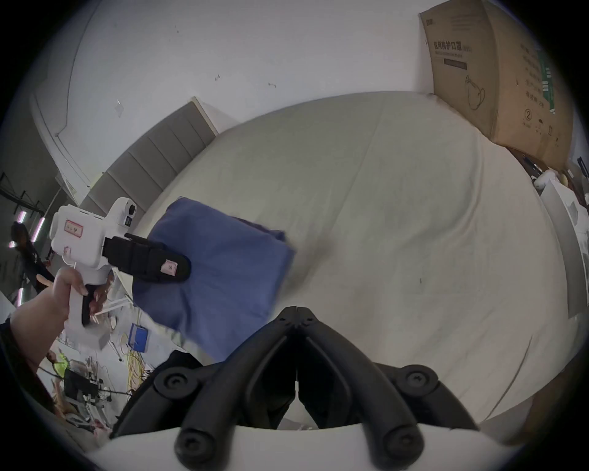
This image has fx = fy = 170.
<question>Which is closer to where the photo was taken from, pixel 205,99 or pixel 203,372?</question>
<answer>pixel 203,372</answer>
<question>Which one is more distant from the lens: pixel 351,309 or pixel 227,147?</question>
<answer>pixel 227,147</answer>
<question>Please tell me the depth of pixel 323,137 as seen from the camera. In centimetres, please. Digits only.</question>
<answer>44</answer>
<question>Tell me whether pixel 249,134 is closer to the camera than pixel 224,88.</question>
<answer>Yes</answer>
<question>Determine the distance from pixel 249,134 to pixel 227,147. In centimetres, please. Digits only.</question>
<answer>13</answer>
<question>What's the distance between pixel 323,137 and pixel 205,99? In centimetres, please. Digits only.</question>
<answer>115</answer>
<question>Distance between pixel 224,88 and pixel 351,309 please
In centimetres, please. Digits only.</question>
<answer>138</answer>
